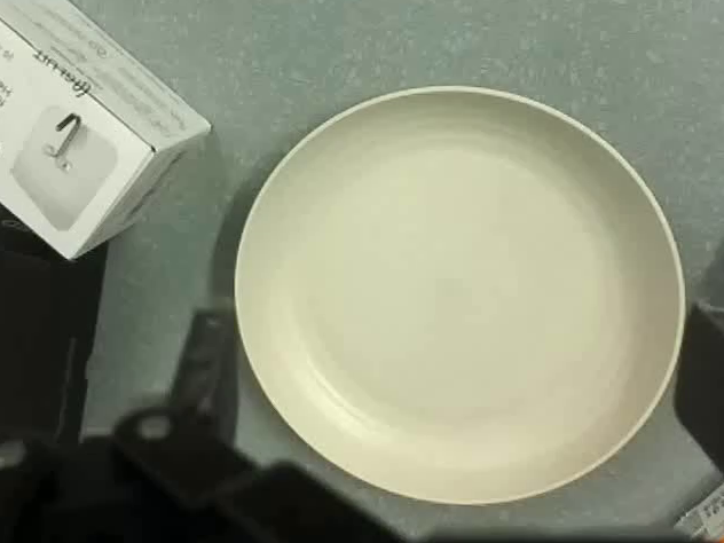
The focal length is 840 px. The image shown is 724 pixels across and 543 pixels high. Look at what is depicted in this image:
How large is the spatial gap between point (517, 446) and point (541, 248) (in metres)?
0.126

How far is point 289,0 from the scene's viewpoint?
0.484 metres

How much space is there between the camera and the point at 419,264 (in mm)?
514

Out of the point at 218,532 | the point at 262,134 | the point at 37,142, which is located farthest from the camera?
the point at 262,134

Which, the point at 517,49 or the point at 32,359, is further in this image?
the point at 32,359

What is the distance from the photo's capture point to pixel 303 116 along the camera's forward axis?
50.3 cm

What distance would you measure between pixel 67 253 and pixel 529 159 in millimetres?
266

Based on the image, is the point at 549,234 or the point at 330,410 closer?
the point at 549,234

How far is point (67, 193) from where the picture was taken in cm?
44.6

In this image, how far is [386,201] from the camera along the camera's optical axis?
0.506 m

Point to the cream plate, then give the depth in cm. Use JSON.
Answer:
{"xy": [461, 198], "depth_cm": 49.8}

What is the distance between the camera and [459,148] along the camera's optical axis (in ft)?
1.605

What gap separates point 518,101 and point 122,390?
334 mm

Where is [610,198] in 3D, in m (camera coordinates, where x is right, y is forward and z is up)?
(0.136, 0.476, 0.041)

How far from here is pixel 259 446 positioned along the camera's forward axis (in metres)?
0.581

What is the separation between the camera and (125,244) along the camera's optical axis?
549 mm

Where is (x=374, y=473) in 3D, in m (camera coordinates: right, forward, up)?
(0.007, 0.534, -0.126)

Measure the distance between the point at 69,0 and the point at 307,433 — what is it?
1.014 ft
